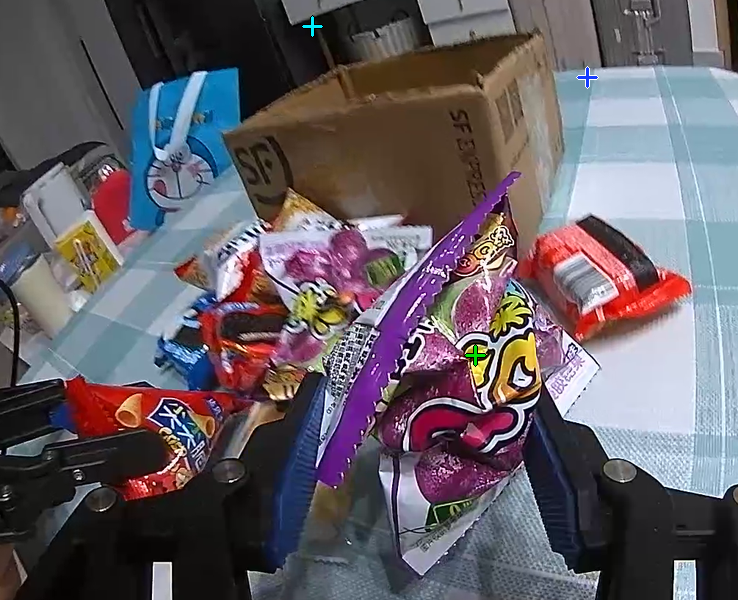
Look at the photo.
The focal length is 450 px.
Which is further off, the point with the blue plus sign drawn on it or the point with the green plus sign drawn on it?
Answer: The point with the blue plus sign drawn on it is further.
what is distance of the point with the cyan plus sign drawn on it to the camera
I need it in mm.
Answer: 2043 mm, roughly.
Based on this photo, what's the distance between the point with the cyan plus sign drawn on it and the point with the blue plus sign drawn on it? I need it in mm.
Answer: Estimated: 2015 mm.
